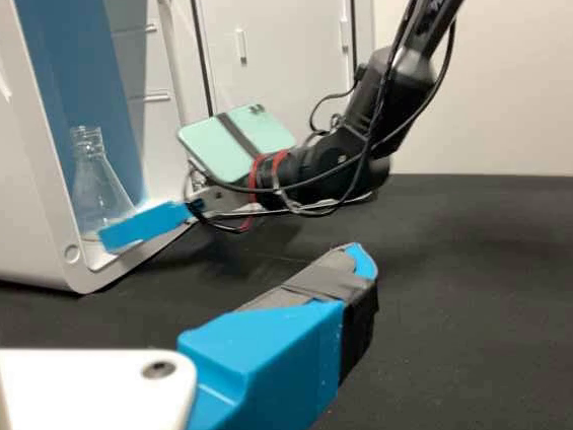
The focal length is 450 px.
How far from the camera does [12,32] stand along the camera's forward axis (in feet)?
1.29

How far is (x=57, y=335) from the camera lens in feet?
1.43

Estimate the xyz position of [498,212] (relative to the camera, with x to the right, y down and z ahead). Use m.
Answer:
(0.287, -0.004, 0.619)

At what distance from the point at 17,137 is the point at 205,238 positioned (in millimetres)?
270

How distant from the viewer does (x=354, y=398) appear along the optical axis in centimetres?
32.9

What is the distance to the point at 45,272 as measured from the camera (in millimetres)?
474

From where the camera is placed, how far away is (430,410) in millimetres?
313

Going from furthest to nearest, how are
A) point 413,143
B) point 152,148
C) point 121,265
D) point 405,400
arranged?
1. point 413,143
2. point 152,148
3. point 121,265
4. point 405,400

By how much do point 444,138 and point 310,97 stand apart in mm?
266

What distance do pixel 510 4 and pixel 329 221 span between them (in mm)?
418

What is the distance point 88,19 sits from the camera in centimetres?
61.8

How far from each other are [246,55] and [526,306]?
1.484 feet

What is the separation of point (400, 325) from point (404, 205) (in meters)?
0.30

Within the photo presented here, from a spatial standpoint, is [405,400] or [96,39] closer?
[405,400]

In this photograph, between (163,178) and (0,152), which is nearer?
(0,152)

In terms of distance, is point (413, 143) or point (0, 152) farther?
point (413, 143)

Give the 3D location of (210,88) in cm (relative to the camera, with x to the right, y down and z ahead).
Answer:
(-10.5, -17.4, 62.4)

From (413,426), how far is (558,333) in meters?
0.16

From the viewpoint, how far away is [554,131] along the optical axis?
0.72 m

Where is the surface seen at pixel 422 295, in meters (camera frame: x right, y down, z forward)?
(0.132, 0.079, 0.444)

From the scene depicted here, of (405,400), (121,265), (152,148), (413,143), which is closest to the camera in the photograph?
(405,400)

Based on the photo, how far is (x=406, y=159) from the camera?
802 mm

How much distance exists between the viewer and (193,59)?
611mm
